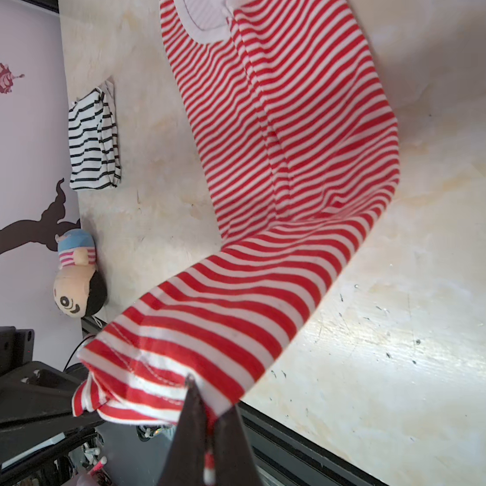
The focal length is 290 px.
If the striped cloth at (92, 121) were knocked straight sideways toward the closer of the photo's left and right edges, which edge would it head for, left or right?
left
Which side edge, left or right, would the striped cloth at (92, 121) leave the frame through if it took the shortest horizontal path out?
left
